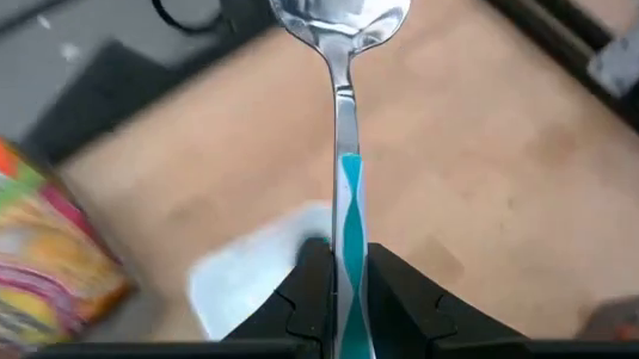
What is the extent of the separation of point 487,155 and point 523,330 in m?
0.19

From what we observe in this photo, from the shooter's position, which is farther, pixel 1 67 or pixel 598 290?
pixel 1 67

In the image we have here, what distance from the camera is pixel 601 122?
479mm

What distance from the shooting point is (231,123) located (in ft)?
1.40

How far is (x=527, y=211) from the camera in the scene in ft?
1.41

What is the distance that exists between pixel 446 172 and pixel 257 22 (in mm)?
279

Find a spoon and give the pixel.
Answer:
[339, 78]

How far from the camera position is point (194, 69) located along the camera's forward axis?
1.418 ft

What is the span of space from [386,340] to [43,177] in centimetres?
30.6

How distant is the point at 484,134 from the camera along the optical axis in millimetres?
456

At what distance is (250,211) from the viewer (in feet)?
1.30

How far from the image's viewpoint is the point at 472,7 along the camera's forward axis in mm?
519

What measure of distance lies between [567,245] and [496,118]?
0.528 feet

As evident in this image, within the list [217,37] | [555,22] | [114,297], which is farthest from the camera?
[555,22]

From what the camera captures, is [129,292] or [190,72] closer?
[129,292]

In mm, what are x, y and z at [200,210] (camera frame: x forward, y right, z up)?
(391, -122, -32)

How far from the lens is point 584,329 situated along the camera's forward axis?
1.277 ft

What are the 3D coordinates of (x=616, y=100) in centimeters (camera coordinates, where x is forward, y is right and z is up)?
(47.2, 35.6, 9.4)
